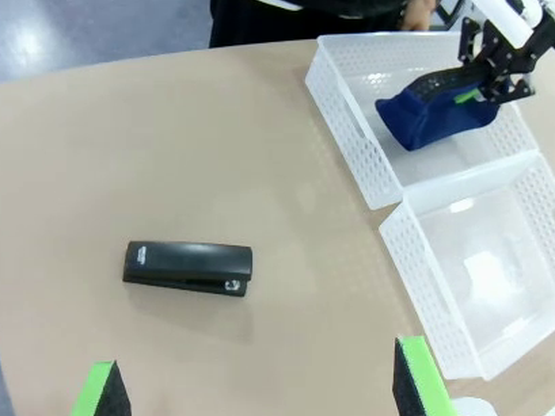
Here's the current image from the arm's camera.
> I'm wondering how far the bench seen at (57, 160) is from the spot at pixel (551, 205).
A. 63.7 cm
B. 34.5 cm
A
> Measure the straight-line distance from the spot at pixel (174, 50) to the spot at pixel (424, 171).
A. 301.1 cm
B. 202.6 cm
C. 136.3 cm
C
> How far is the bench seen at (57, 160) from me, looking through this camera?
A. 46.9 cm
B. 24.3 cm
A
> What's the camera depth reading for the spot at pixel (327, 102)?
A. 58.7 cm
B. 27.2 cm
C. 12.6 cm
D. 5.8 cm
A
